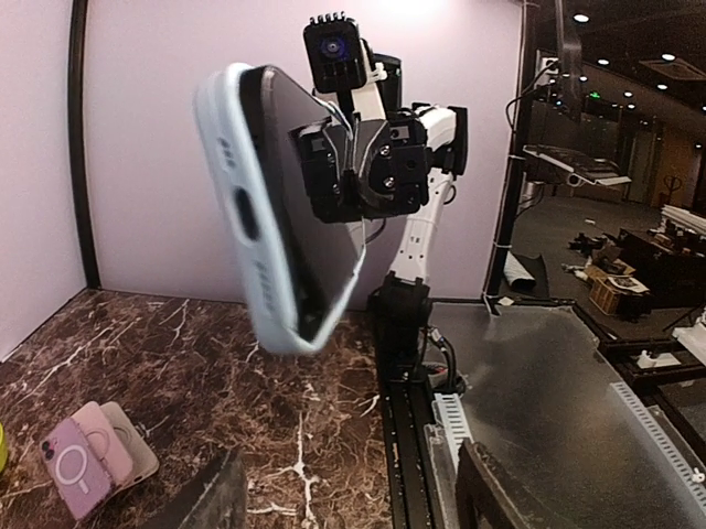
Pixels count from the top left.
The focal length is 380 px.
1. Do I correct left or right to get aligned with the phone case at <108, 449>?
left
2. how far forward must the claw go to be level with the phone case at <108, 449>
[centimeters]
18.1
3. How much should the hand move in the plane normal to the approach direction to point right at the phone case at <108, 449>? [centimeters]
left 29.5, down 26.9
